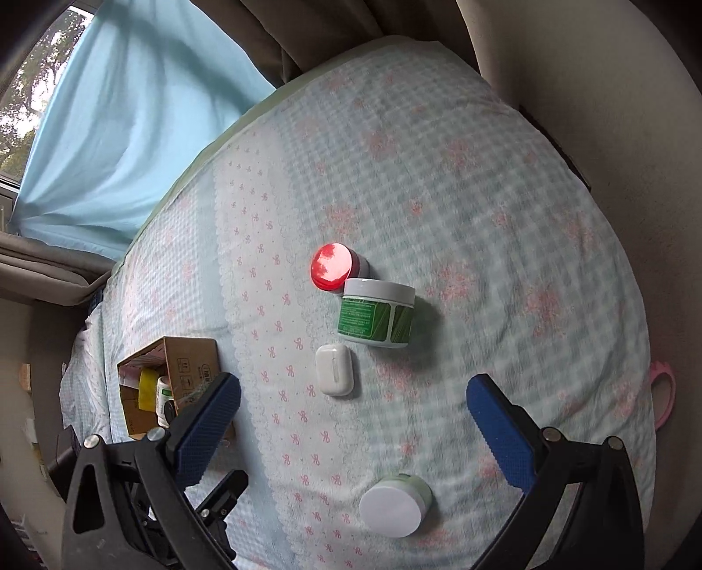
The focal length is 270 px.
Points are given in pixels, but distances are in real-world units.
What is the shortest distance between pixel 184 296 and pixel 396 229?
431 mm

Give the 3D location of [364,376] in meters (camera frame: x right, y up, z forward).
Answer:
(0.014, -0.084, 0.289)

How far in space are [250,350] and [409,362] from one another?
231 mm

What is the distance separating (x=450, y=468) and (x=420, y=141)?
0.383 m

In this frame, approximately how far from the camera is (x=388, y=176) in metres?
0.305

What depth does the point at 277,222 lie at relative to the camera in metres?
0.378

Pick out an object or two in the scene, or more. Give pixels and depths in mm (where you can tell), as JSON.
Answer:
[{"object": "blue curtain", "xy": [131, 122]}, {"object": "white earbud case", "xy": [334, 369], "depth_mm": 287}, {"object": "cardboard box", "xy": [191, 365], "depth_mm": 350}, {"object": "red-lidded jar", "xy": [334, 267], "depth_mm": 279}, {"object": "beige wall", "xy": [593, 88]}, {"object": "small white-lidded green jar", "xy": [393, 503], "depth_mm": 208}]

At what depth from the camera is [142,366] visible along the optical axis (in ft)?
1.509

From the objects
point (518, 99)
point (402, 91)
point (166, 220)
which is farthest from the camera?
point (166, 220)

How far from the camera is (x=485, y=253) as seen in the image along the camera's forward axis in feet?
0.793

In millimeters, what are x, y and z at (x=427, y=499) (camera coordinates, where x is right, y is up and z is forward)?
(79, -206, 214)

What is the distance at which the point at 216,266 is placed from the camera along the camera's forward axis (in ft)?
1.414

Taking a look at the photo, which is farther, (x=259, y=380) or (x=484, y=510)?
(x=259, y=380)

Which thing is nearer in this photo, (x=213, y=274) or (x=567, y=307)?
(x=567, y=307)

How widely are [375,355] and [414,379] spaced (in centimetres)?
5.0

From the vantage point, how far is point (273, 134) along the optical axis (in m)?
0.423

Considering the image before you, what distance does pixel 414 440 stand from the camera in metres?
0.249

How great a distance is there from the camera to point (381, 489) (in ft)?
0.715
